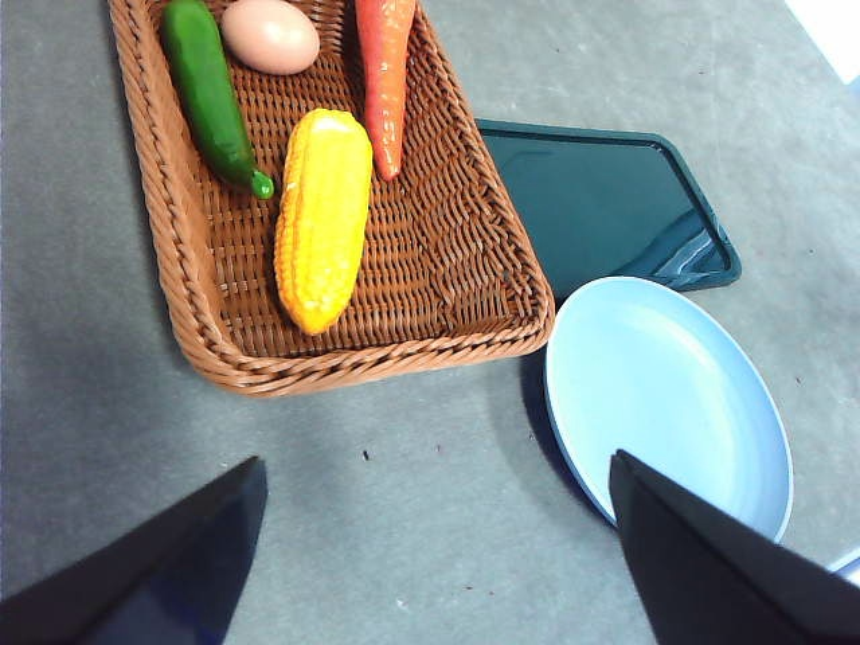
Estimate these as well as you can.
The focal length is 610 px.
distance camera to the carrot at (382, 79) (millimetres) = 385
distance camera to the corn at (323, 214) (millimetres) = 308
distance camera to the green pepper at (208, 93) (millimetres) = 334
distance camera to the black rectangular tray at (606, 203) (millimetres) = 510
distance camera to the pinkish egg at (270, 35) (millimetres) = 367
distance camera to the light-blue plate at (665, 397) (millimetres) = 437
